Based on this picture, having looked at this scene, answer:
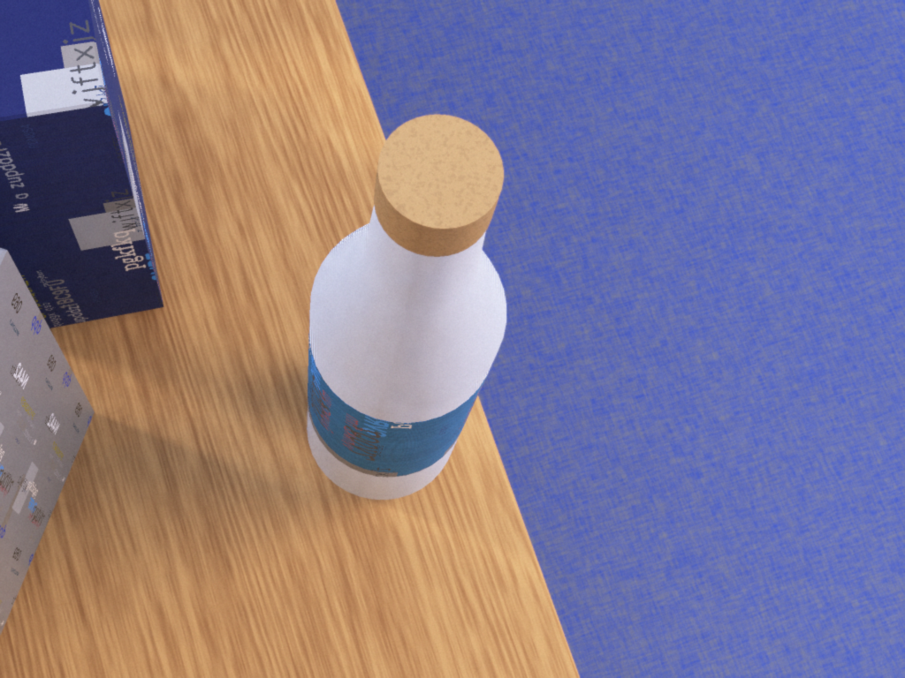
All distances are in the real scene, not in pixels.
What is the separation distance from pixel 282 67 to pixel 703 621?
0.841m

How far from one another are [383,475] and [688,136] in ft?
3.361

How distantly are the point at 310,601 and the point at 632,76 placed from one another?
1049 mm

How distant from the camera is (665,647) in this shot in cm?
123.3

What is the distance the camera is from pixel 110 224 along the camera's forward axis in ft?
1.462

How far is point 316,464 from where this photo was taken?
51.5 cm

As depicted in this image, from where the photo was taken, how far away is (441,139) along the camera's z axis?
1.015ft

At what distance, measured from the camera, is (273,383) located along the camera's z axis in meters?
0.524

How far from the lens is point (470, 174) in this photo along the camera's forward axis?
12.09 inches

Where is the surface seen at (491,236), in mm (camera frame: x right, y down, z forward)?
(41, -108, 1354)

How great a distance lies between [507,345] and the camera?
51.80 inches

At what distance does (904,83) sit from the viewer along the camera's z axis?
1474mm

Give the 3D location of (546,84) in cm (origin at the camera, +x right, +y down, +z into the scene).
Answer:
(10.3, -28.0, 142.1)

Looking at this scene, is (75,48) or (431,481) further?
(431,481)

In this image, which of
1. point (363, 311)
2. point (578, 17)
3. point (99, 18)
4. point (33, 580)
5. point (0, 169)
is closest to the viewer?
point (363, 311)

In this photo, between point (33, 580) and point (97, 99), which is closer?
point (97, 99)

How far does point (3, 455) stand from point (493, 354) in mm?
161

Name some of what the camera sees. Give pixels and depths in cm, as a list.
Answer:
- bottle (407, 313): 35.3 cm
